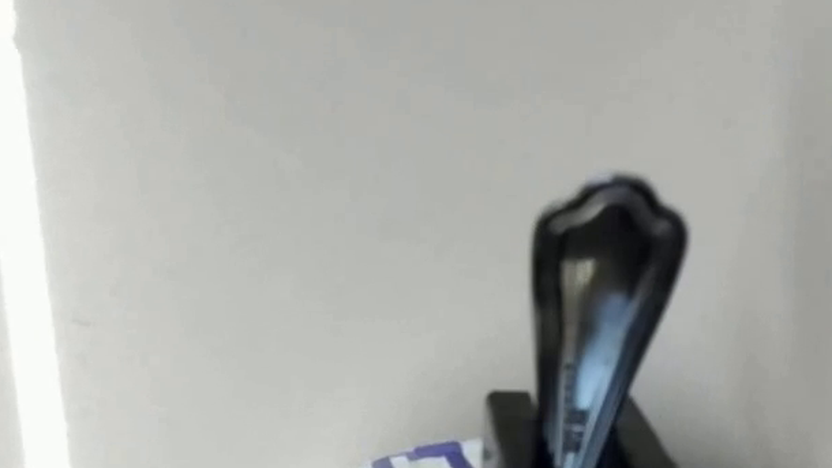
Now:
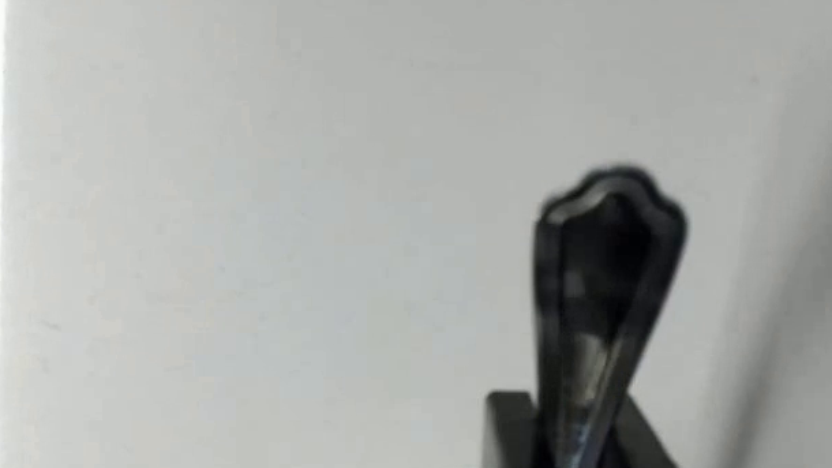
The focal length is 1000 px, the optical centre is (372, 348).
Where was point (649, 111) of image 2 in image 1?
out of view
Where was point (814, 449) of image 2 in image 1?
[788, 262]
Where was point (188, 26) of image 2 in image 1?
[158, 31]
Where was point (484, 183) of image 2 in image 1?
[430, 97]
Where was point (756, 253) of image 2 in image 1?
[680, 95]
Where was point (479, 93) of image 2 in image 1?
[407, 22]
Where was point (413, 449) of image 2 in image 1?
[426, 358]
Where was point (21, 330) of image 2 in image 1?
[62, 336]
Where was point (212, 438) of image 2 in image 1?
[245, 394]
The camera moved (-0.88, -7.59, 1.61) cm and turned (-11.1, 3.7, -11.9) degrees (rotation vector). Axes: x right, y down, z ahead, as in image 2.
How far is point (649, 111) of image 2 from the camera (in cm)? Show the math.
Match in image 1: out of view, so can't triangulate
Depth by eye ≈ 22.6 cm
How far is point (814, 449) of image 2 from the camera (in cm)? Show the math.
Match in image 1: (788, 262)
Lens distortion: small
With the camera's turn undone = (788, 262) rotated by (11.1, -3.7, 11.9) degrees = (753, 150)
Shift in y = 150 - 449 = -299 px
Pixels from centre = 150 - 348 = -198 px
Depth = (focal length * move down - pixels from centre * move ahead) / shift = (1000 * (-7.59) - (-198) * 1.61) / (-299) = (-7590 - (-318.78)) / (-299) = -7271.22 / (-299) = 24.3 cm
